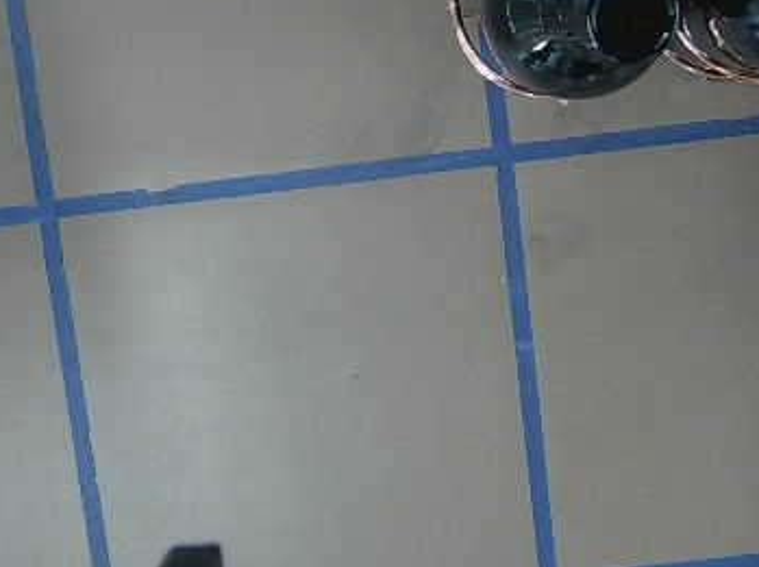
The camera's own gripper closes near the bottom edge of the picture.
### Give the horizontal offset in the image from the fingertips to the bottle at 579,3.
2.4cm to the right.

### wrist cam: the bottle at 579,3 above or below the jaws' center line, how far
9.9cm up.

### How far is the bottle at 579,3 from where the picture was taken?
28.1cm.

